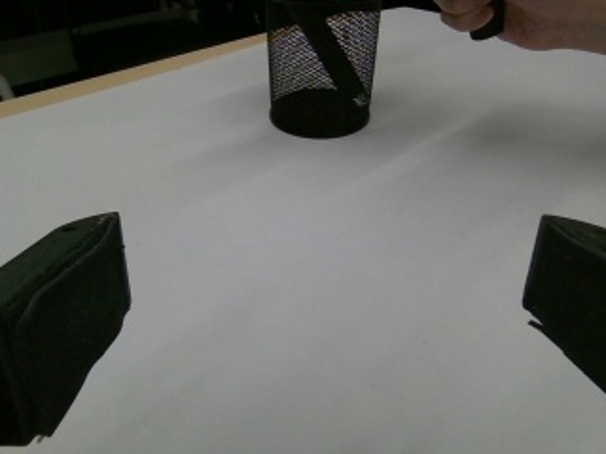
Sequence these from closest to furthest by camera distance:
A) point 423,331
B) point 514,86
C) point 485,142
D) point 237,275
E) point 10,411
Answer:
point 10,411, point 423,331, point 237,275, point 485,142, point 514,86

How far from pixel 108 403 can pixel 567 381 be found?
18.2cm

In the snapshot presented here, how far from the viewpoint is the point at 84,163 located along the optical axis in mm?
289

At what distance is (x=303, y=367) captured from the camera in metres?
0.169

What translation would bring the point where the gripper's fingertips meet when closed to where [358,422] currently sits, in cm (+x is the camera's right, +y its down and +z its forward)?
(1.2, 6.7, 4.0)

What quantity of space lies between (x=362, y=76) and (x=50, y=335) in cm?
28.8

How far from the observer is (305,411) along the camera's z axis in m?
0.155

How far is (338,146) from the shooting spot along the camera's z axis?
0.312 meters

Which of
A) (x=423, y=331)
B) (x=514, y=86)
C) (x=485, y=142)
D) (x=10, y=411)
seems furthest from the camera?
(x=514, y=86)

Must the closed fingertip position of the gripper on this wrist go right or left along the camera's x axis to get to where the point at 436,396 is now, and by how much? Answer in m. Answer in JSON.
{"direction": "right", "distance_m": 0.044}

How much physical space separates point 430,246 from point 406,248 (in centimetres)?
1.4

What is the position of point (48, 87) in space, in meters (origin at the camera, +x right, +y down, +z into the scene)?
(-0.937, -0.512, 1.480)

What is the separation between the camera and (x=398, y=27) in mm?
569

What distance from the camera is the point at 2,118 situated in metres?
0.346

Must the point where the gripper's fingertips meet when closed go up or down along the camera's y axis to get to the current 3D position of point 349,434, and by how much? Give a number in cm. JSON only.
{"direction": "down", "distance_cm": 6.9}

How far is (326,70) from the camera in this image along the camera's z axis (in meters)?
0.287

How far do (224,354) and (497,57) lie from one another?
18.54 inches

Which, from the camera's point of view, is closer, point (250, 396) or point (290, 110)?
point (250, 396)

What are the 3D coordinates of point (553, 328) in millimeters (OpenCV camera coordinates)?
(51, 21, 84)

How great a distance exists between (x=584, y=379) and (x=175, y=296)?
181 mm

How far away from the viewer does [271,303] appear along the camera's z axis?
0.640 ft

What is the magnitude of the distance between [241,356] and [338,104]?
0.685ft

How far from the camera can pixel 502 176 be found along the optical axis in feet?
0.930

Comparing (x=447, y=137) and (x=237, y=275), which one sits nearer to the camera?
(x=237, y=275)

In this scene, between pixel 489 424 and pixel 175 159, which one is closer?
pixel 489 424

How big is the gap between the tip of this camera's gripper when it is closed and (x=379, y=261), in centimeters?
11.1

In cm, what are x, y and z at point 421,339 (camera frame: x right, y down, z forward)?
(5.2, 5.0, 18.1)
